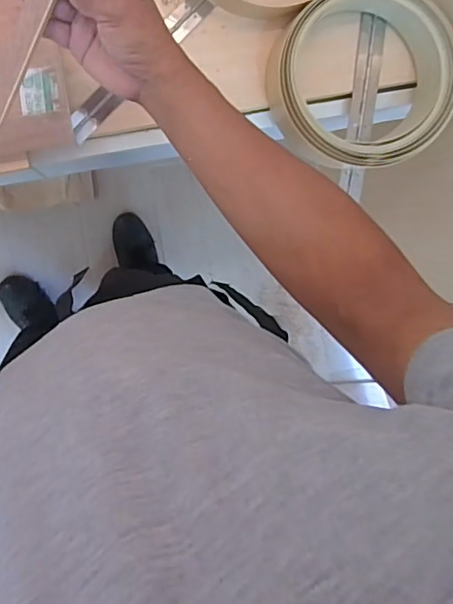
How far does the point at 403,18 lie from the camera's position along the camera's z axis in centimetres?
61.1

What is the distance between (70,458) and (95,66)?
0.31 meters

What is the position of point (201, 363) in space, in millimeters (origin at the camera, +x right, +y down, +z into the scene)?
(-17, 36, 340)

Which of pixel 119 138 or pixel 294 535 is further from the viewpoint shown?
pixel 119 138

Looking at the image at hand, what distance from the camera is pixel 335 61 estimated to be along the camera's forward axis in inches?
25.49

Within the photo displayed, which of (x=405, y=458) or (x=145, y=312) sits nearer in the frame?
(x=405, y=458)

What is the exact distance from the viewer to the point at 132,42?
1.214 feet

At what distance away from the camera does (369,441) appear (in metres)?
0.25

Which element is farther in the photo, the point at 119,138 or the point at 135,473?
the point at 119,138

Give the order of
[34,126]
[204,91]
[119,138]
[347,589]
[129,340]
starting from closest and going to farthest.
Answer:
[347,589]
[129,340]
[204,91]
[34,126]
[119,138]

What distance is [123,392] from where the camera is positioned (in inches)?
12.36

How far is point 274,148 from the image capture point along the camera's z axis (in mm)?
411

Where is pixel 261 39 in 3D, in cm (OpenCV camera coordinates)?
(4.6, -32.2, 61.3)

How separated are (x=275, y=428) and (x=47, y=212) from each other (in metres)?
1.18

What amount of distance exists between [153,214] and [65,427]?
1.17 metres

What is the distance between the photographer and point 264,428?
0.874ft

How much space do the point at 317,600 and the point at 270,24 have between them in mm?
594

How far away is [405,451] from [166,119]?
1.000ft

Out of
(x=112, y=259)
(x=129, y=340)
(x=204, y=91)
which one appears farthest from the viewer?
(x=112, y=259)

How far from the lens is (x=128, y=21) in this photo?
359 mm

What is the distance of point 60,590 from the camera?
9.10 inches

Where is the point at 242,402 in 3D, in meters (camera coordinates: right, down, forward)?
(0.006, 0.049, 0.290)
